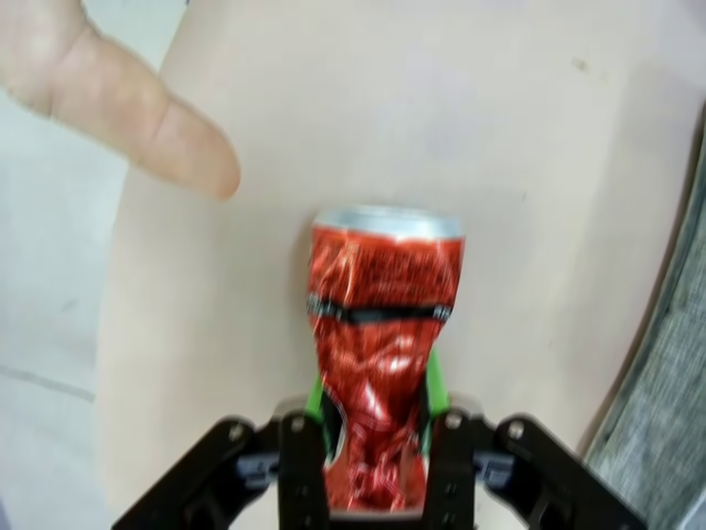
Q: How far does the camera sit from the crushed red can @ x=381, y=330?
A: About 12.1 centimetres.
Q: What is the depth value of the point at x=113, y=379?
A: The camera is 16.6 centimetres from the point at x=113, y=379.
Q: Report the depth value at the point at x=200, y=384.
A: About 17.0 centimetres from the camera.
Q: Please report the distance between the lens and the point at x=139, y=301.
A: That's 15.7 centimetres.
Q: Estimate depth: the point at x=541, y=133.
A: Depth: 15.5 centimetres.
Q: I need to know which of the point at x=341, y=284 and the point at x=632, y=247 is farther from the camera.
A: The point at x=632, y=247 is deeper.
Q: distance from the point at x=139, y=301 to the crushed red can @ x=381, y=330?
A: Looks like 10.9 centimetres.
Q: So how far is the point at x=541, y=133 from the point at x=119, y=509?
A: roughly 31.2 centimetres
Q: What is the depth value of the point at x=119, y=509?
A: Somewhere near 18.8 centimetres.
